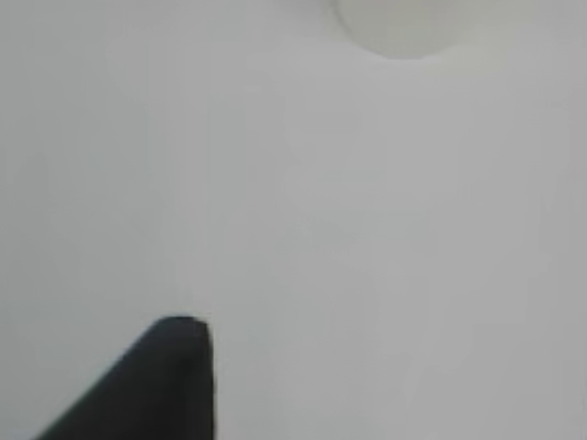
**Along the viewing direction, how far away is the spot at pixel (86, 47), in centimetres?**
45

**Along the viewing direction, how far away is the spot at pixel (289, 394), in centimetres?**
37

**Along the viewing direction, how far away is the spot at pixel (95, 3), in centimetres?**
47

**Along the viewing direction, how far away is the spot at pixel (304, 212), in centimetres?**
41

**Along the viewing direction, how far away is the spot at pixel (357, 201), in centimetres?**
41

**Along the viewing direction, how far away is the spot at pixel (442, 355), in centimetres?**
38

